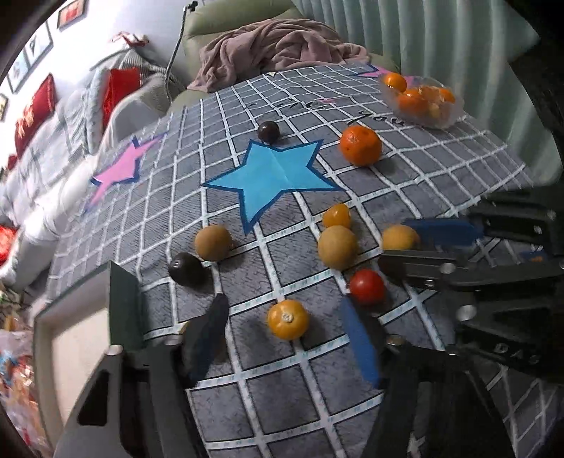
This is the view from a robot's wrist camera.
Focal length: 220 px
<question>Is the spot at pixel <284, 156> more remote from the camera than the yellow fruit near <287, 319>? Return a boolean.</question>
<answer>True</answer>
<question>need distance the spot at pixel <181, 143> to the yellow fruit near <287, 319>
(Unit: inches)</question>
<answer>About 12.1in.</answer>
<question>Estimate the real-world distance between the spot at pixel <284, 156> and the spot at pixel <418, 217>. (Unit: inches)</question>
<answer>~5.5in</answer>
